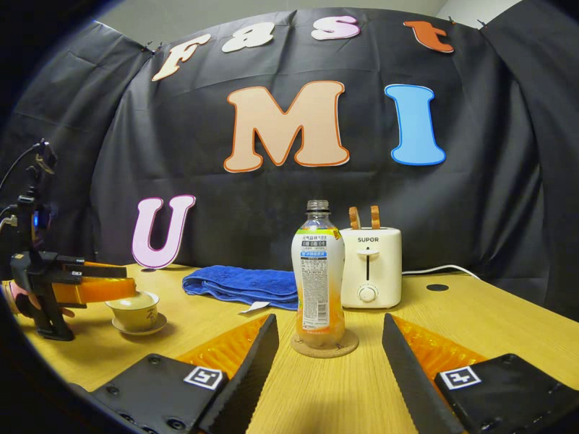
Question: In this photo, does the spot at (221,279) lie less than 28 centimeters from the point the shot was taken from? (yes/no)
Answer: no

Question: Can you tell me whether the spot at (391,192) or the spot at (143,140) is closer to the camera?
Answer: spot at (391,192)

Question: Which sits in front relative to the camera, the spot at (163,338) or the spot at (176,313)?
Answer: spot at (163,338)

